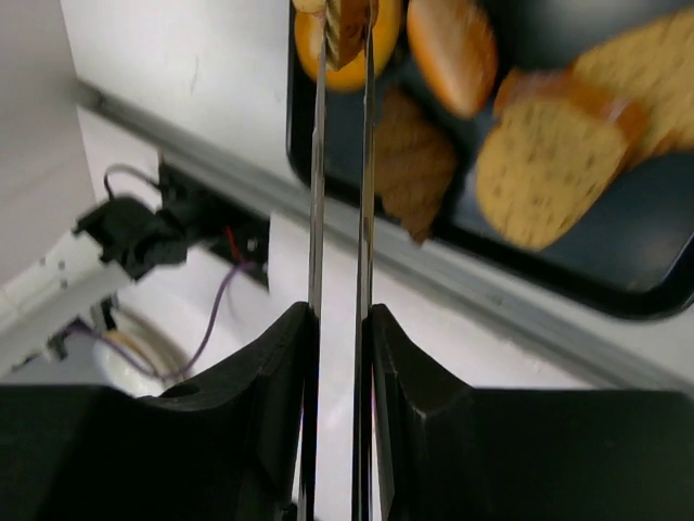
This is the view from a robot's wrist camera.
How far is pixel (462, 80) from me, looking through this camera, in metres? 0.27 m
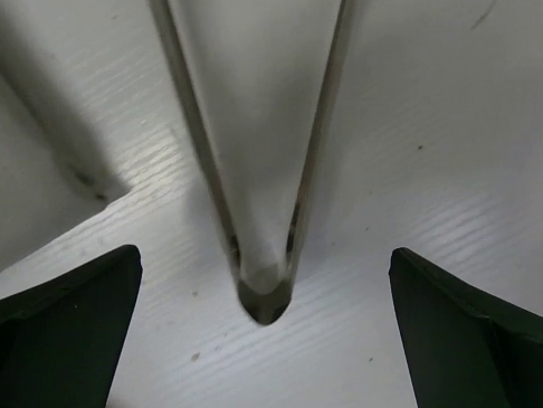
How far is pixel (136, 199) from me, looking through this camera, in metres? 0.18 m
